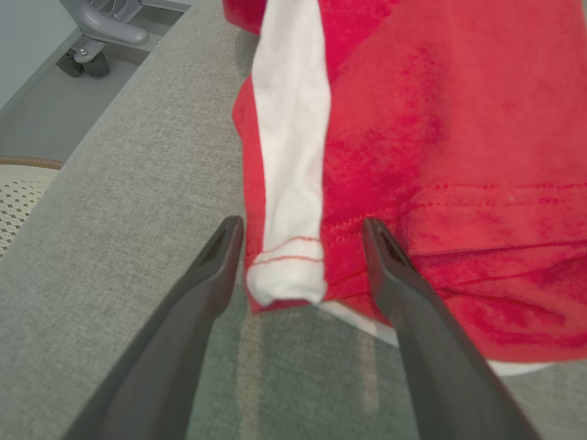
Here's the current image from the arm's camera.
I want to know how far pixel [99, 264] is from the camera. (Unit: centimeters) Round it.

roughly 13 centimeters

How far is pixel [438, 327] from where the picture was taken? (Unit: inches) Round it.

roughly 3 inches

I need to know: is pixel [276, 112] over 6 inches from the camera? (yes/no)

no

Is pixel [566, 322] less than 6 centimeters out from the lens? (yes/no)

no

